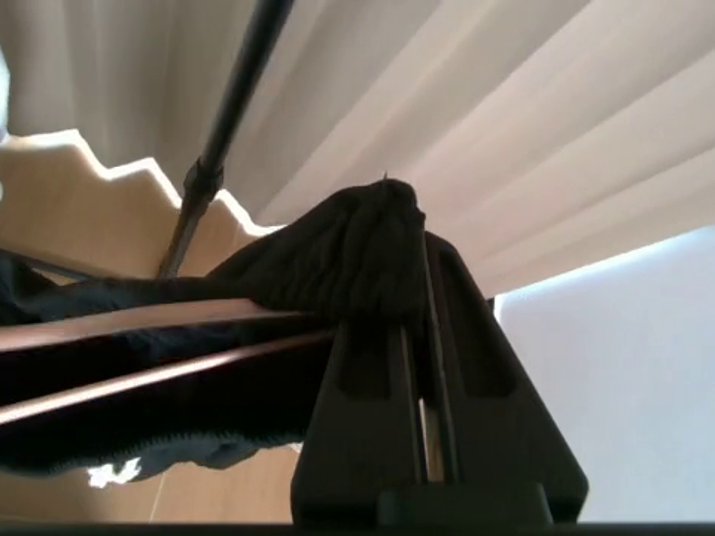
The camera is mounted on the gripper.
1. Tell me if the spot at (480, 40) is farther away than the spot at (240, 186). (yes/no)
No
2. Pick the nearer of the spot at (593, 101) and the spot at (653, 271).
spot at (593, 101)
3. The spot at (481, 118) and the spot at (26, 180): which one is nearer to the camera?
spot at (481, 118)
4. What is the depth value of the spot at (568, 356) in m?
1.183
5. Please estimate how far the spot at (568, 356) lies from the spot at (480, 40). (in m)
0.826
